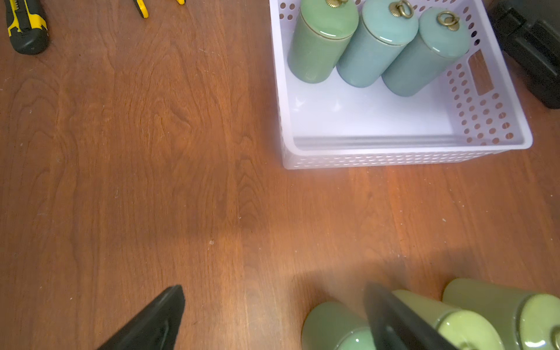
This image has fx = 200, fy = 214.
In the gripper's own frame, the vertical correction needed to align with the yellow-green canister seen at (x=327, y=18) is 5.7 inches up.
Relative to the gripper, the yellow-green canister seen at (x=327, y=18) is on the right.
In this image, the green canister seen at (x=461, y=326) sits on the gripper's right.
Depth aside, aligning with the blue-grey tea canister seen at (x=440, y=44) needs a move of 8.7 inches to the right and 4.7 inches up.
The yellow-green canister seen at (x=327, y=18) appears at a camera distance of 9.5 inches.
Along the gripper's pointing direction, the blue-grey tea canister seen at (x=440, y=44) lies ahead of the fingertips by 9.8 inches.
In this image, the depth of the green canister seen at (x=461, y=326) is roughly 7.2 inches.
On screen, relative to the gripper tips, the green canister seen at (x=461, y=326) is lower.
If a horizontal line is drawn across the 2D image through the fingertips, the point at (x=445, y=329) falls below it.
